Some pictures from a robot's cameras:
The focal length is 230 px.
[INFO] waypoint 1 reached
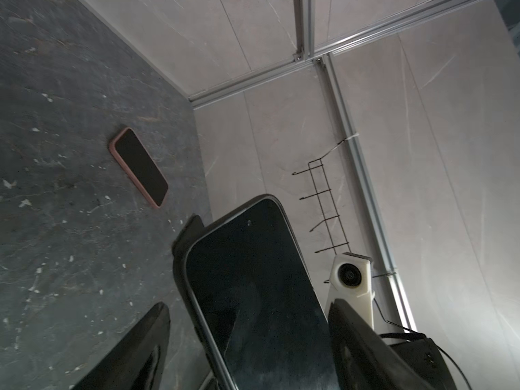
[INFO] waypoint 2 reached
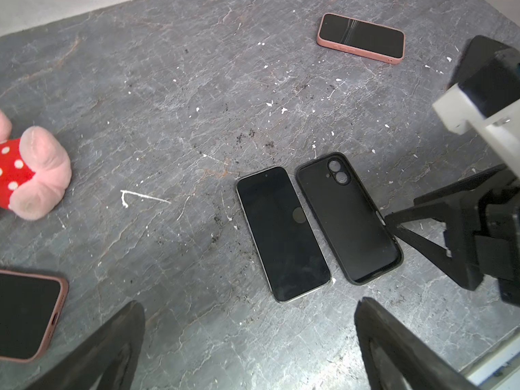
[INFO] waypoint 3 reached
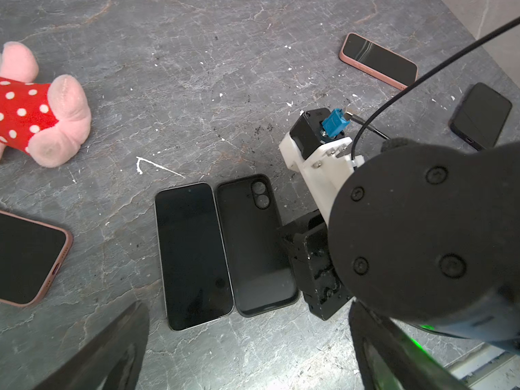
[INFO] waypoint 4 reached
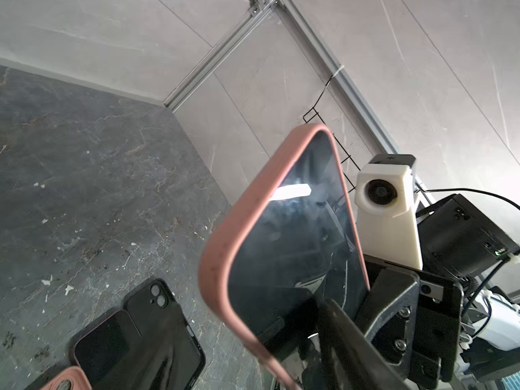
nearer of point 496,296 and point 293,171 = point 293,171
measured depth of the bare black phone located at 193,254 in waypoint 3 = 0.27 m
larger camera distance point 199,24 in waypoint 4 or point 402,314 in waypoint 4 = point 199,24 in waypoint 4
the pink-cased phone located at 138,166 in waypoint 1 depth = 0.43 m
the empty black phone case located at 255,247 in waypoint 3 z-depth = 0.28 m
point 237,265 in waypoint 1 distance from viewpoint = 0.13 m
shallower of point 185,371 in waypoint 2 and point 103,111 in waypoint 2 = point 185,371 in waypoint 2
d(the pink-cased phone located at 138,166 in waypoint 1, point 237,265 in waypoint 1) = 0.38 m
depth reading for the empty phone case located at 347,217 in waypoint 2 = 0.30 m
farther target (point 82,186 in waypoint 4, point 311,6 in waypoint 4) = point 311,6 in waypoint 4
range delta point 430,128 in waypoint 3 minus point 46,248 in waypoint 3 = 0.18 m
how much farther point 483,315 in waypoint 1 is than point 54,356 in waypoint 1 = 0.37 m
